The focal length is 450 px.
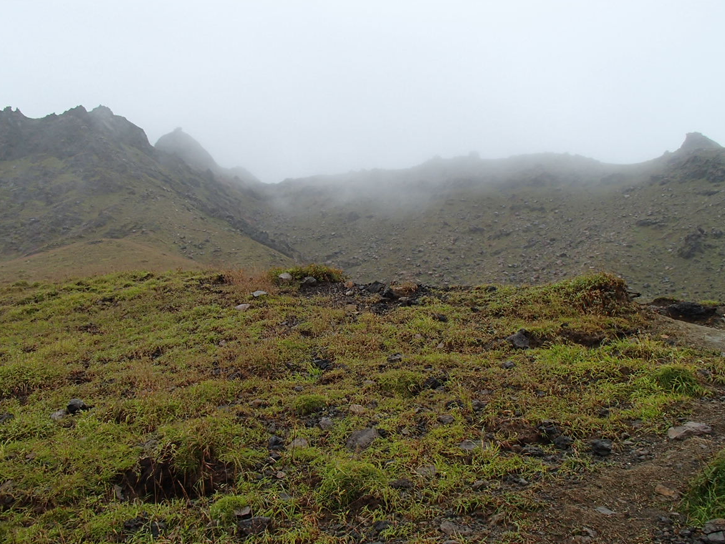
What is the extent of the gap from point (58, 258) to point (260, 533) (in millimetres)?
49550

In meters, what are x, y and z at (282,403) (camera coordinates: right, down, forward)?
(-1.02, 1.67, 5.70)

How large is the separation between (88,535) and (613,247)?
6358 cm

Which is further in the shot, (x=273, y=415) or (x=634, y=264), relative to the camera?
(x=634, y=264)

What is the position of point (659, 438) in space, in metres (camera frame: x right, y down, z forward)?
(2.87, 1.61, 4.41)

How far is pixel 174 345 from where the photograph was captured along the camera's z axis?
8.26 m

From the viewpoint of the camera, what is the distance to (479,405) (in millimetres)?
5326

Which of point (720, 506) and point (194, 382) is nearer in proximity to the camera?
point (720, 506)

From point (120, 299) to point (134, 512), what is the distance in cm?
902

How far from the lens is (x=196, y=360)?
7294 millimetres

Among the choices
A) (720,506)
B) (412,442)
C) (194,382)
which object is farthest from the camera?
(194,382)

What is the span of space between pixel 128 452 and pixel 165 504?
37.2 inches

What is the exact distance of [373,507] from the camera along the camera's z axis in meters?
3.76

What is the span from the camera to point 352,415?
5.31 metres

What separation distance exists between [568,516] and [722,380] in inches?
132

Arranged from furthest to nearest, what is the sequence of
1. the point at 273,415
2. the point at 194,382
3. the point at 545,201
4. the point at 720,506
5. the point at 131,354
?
the point at 545,201 → the point at 131,354 → the point at 194,382 → the point at 273,415 → the point at 720,506

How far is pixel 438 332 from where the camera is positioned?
8021 mm

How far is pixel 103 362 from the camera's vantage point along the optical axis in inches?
304

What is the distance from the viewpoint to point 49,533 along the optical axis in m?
3.56

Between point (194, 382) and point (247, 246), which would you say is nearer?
point (194, 382)

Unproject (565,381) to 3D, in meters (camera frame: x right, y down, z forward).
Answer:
(2.61, 1.41, 5.84)

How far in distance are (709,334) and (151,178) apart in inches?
3213

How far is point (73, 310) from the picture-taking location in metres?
11.1
